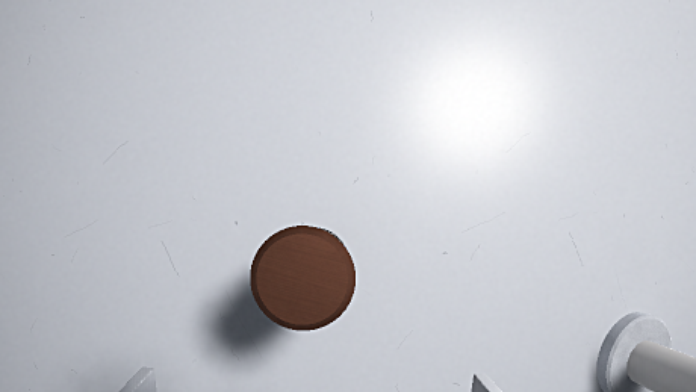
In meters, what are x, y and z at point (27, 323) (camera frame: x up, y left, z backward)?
(-0.124, 0.318, -0.318)

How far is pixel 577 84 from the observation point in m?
0.35

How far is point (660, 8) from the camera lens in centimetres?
36.8

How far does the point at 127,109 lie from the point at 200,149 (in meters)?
0.08

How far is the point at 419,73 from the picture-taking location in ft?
1.14

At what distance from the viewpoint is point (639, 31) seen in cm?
36.3

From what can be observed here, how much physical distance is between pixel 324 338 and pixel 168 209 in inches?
6.69

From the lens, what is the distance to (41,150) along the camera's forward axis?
0.33 m

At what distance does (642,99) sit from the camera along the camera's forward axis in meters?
0.36

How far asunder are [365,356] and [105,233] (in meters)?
0.25

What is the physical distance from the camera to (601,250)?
34.1cm

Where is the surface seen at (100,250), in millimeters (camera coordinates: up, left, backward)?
(-47, 221, -328)

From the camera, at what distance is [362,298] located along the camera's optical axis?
0.33m

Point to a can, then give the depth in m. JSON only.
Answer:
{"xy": [303, 277], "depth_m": 0.200}

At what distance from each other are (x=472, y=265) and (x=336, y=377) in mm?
147
